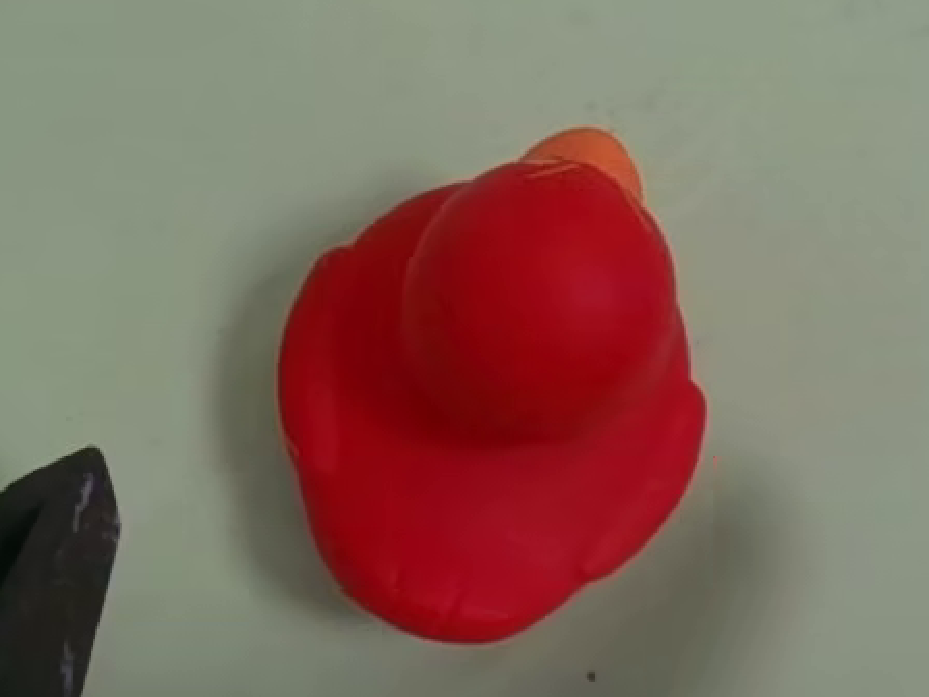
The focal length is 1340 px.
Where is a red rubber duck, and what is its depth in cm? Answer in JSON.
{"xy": [490, 407], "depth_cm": 12.7}
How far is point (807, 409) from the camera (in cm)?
16.5
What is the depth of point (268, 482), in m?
0.158
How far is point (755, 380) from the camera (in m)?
0.165
